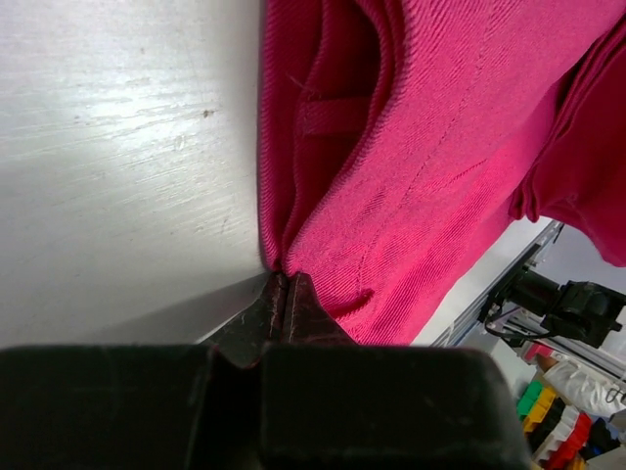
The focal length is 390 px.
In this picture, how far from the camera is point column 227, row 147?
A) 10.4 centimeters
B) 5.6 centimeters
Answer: A
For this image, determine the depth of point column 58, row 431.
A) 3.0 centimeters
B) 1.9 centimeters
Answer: A
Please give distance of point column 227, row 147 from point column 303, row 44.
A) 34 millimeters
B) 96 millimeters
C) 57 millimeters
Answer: A
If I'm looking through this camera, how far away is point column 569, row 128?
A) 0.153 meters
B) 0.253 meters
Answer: B
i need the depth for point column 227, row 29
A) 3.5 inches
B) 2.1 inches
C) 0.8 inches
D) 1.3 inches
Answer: A
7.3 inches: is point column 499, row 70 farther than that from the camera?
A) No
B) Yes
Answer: A
